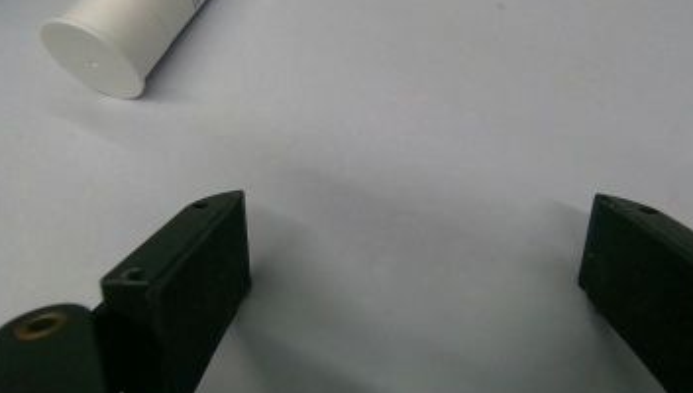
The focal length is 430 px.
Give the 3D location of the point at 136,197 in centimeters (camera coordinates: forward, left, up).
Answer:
(11.6, 5.5, 0.0)

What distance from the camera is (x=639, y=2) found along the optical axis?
0.466 feet

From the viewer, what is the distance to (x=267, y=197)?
4.51 inches

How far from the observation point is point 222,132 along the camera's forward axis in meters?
0.125

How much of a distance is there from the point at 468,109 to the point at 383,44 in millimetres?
36

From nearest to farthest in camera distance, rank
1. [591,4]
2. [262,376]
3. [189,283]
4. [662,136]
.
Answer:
[189,283], [262,376], [662,136], [591,4]

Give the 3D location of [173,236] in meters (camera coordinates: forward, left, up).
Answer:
(0.070, 0.027, -0.006)

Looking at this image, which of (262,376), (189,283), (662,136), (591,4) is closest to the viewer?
(189,283)

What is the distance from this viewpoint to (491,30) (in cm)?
13.8

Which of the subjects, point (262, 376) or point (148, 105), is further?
point (148, 105)

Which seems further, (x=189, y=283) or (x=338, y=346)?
(x=338, y=346)

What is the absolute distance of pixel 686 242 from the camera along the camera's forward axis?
0.205 ft

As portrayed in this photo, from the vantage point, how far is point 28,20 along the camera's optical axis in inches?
5.92

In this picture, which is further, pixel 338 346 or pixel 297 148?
pixel 297 148

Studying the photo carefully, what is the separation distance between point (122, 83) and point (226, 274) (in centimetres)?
7.9

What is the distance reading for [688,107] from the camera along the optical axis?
0.121 meters

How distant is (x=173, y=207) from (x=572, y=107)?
116 millimetres

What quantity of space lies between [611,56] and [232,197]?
12.6 centimetres

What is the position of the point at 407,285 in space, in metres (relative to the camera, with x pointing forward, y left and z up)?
(0.102, -0.015, -0.021)

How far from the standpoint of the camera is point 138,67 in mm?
121

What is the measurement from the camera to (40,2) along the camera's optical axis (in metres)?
0.154

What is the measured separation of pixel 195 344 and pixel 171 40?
0.102 meters

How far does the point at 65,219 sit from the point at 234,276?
6.1cm
